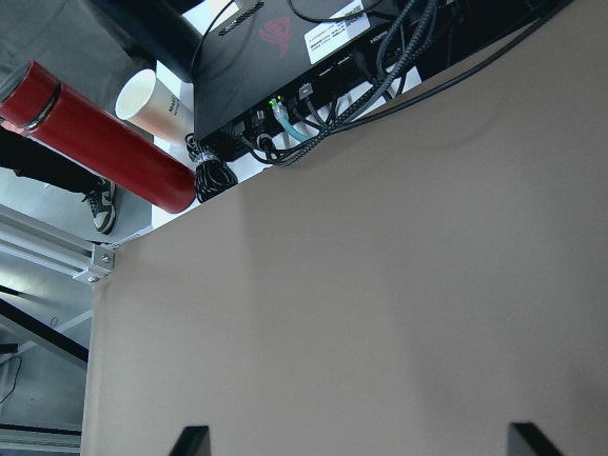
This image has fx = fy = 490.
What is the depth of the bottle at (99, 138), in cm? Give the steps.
Real size ≈ 5.9 cm
Edge pixels: (83, 163), (114, 116)
Apparent size = √((114 − 83)² + (163 − 116)²) = 56 px
Depth = focal length × real size / apparent size = 490 × 5.9 / 56 = 51.6 cm
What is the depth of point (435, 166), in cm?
35.8
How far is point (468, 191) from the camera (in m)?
0.337
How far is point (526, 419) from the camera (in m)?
0.268
